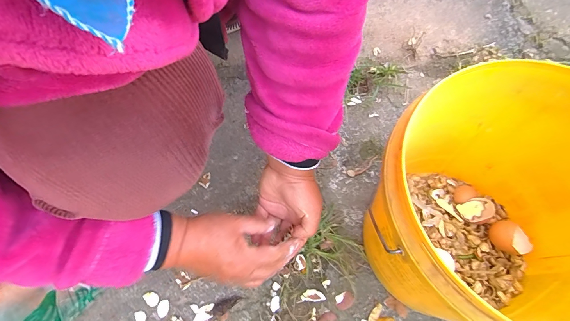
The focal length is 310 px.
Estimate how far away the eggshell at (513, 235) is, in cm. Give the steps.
Endpoints: (488, 237), (528, 237)
Real span ≈ 5.6 cm
Span in the image = 528 - 488 = 40 px
Depth = focal length × real span / span in the image = 310 × 5.6 / 40 = 43.4 cm
